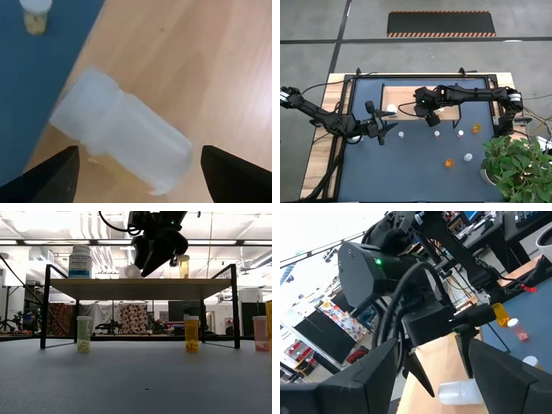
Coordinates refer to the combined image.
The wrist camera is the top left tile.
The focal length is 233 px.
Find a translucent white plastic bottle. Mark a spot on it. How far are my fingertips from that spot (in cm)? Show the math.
Where the fingertips would meet: pixel (146, 157), depth ≈ 10.9 cm
Translucent white plastic bottle: pixel (122, 131), depth ≈ 10.4 cm
Ahead = object depth - fingertip depth = 10.4 - 10.9 = -0.5 cm
Right of the fingertips ≈ -1.1 cm
Down from the fingertips ≈ -1.2 cm
Total distance = √(ahead² + right² + down²) = √((-0.5)² + (-1.1)² + (-1.2)²) = 1.7 cm
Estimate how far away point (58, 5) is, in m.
0.263
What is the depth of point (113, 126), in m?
0.103
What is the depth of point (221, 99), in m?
0.155
